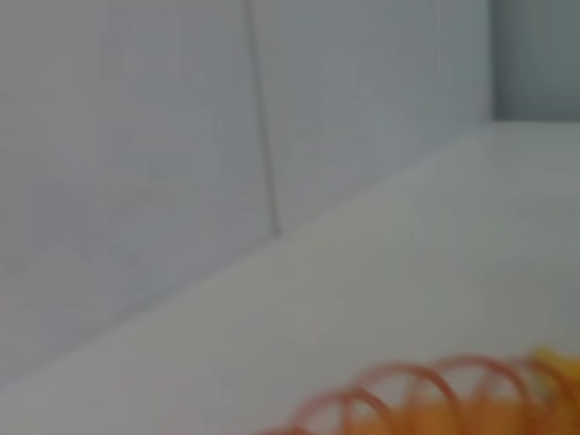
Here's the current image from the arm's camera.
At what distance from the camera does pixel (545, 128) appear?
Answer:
about 969 mm
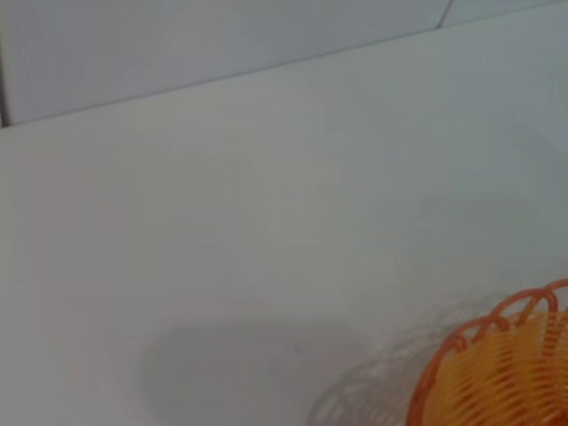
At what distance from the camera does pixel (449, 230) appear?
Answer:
about 345 mm
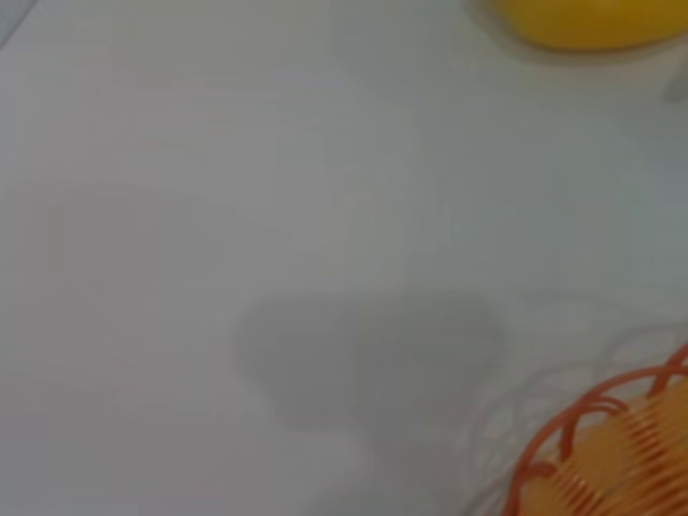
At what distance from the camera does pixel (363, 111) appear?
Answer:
about 339 mm
